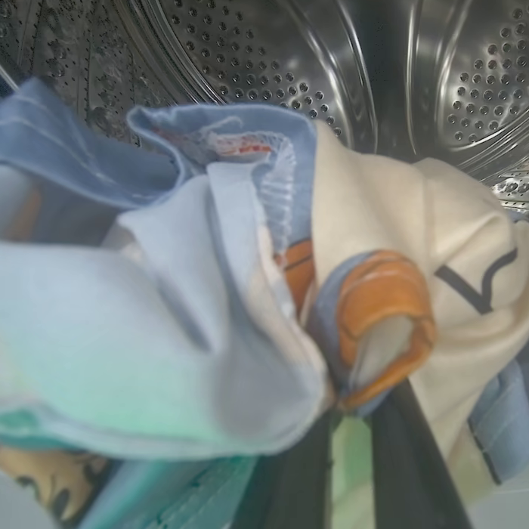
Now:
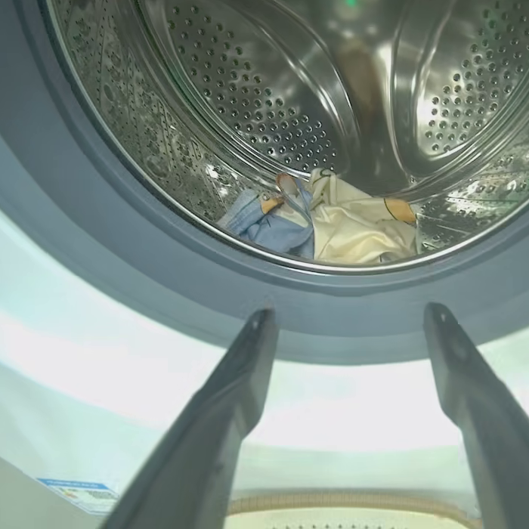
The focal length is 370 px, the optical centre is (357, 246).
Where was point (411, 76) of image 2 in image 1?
[437, 40]
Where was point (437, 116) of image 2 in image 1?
[464, 96]
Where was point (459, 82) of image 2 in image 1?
[495, 56]
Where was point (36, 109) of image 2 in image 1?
out of view
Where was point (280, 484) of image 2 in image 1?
out of view
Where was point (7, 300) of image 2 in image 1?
out of view
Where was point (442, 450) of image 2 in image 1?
out of view
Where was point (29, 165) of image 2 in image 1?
out of view
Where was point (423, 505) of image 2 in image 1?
out of view
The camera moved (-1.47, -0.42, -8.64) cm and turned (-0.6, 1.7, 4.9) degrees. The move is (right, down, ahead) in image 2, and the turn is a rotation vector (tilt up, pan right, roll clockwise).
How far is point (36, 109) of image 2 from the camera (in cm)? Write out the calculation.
Same point in image 1: out of view, so can't triangulate
Estimated depth: about 16.9 cm
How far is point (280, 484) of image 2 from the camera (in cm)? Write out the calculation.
Same point in image 1: out of view, so can't triangulate
Estimated depth: about 31.1 cm
